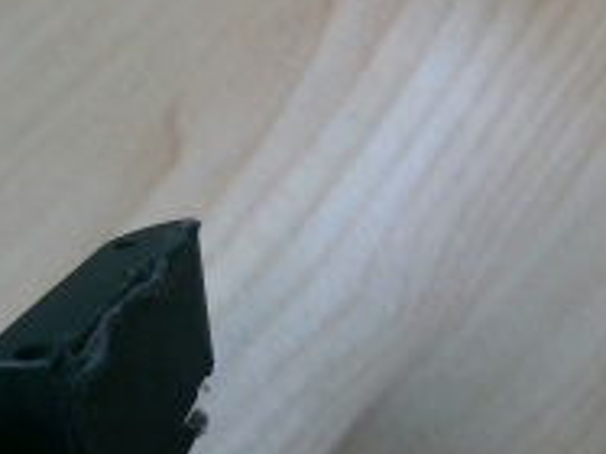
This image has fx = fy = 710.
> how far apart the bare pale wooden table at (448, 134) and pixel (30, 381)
about 10.1 cm
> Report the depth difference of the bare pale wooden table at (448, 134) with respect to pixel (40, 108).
about -3.5 cm
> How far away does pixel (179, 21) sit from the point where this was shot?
about 18.1 cm
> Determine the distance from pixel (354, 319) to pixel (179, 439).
about 5.3 cm
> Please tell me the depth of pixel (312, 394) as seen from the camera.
about 12.6 cm
